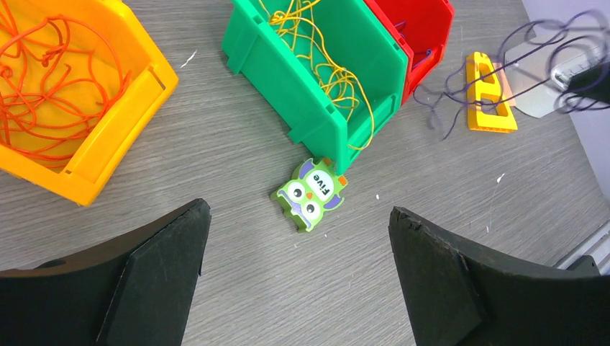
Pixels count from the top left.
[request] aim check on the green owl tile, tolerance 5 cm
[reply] No
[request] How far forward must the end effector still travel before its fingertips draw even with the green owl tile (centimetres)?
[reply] Roughly 8.9 cm
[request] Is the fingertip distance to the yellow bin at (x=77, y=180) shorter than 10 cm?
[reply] No
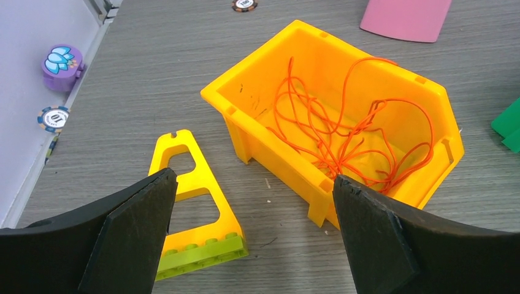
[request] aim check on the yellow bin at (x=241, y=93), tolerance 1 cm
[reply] No
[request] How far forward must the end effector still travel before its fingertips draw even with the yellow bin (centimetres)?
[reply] Roughly 10.5 cm
